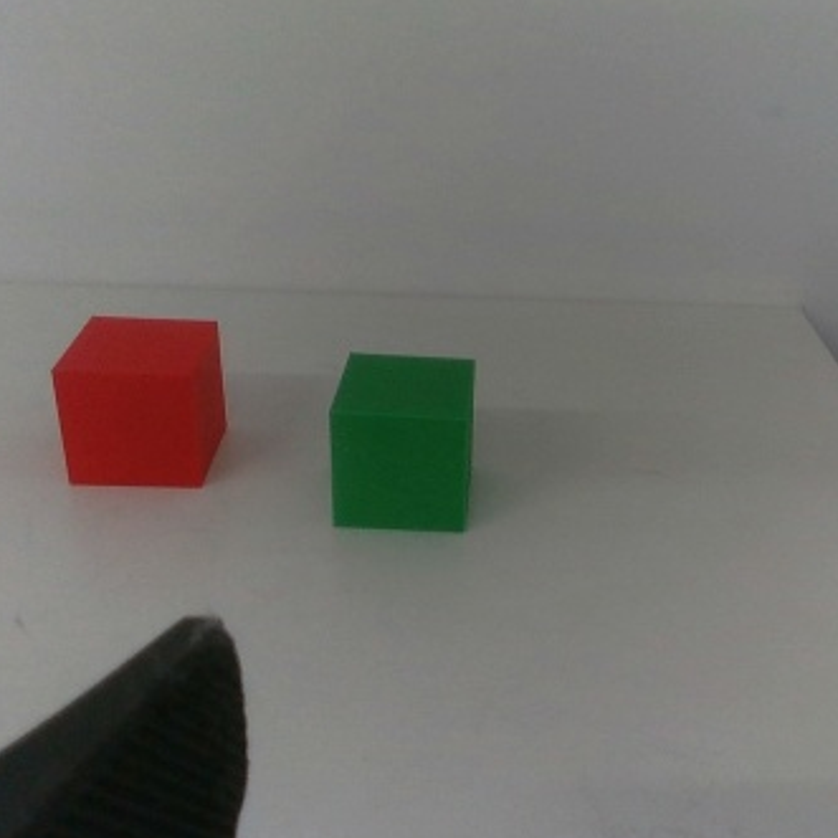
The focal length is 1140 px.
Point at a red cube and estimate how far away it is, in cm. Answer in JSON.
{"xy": [140, 401], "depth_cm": 44.0}
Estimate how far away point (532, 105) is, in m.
0.608
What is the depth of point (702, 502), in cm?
47.7
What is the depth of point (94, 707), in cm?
9.3
